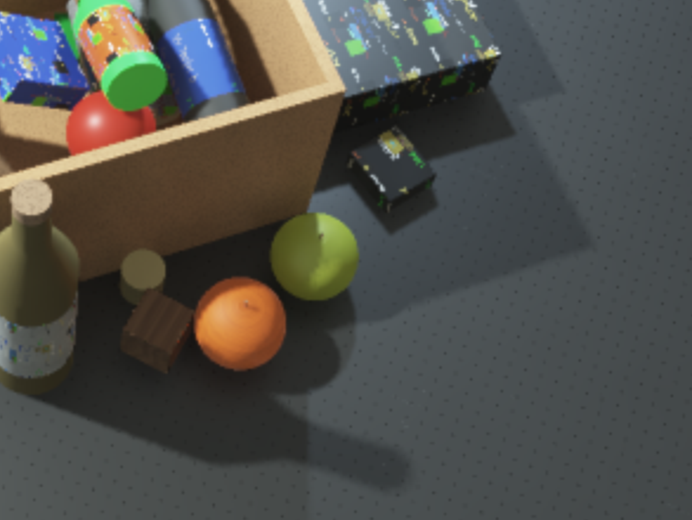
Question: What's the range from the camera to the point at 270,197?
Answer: about 1.50m

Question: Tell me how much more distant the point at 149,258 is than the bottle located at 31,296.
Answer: about 0.21m

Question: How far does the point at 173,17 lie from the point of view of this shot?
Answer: about 1.46m

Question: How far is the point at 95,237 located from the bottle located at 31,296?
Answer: about 0.17m

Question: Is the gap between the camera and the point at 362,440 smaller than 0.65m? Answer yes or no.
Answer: no

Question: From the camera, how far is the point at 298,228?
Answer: about 1.48m

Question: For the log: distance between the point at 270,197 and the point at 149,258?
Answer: about 0.12m

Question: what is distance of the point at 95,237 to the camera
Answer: about 1.43m

